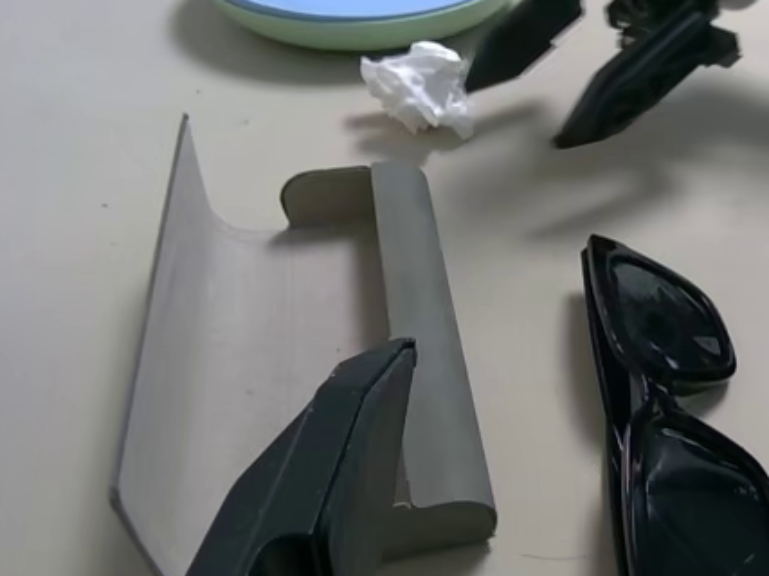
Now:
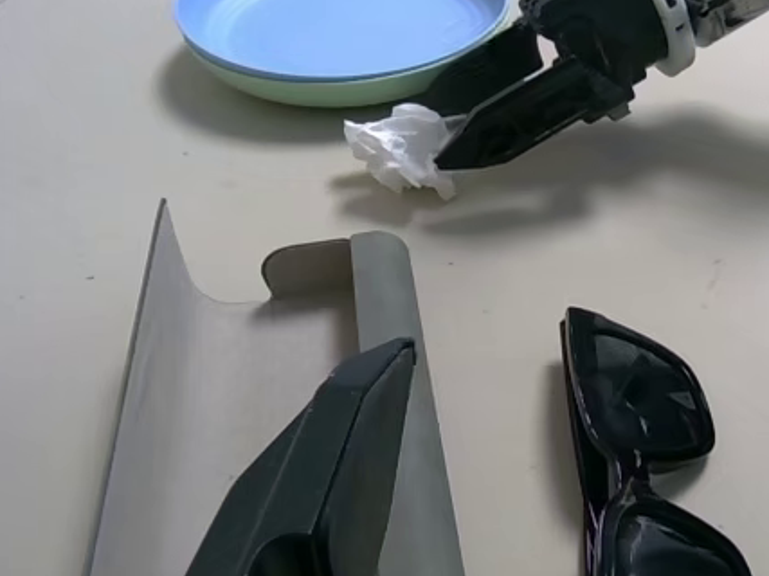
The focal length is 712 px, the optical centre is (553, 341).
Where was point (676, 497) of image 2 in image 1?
[701, 413]
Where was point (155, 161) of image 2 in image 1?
[169, 96]
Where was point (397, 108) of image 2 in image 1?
[415, 46]
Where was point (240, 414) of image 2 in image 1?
[260, 334]
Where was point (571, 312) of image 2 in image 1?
[593, 240]
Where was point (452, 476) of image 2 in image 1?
[474, 395]
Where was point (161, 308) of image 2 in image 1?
[185, 219]
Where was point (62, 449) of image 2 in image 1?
[80, 363]
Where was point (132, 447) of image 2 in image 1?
[160, 343]
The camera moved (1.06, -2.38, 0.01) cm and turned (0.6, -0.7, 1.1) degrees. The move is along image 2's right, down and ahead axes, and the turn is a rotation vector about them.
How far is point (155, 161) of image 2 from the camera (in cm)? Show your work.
Same point in image 1: (169, 96)
Lens distortion: small
With the camera's turn undone = (169, 96) rotated by (-0.6, 0.7, -1.1) degrees = (177, 113)
Disparity in y = 113 - 161 = -48 px
Pixels from centre = 113 - 341 = -228 px
Depth = (focal length * move down - pixels from centre * move ahead) / disparity = (712 * (-2.38) - (-228) * 0.01) / (-48) = (-1694.56 - (-2.28)) / (-48) = -1692.28 / (-48) = 35.3 cm
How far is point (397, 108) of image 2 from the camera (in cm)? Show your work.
Same point in image 1: (415, 46)
Lens distortion: small
With the camera's turn undone = (415, 46) rotated by (-0.6, 0.7, -1.1) degrees = (419, 58)
Disparity in y = 58 - 108 = -50 px
Pixels from centre = 58 - 341 = -283 px
Depth = (focal length * move down - pixels from centre * move ahead) / disparity = (712 * (-2.38) - (-283) * 0.01) / (-50) = (-1694.56 - (-2.83)) / (-50) = -1691.73 / (-50) = 33.8 cm
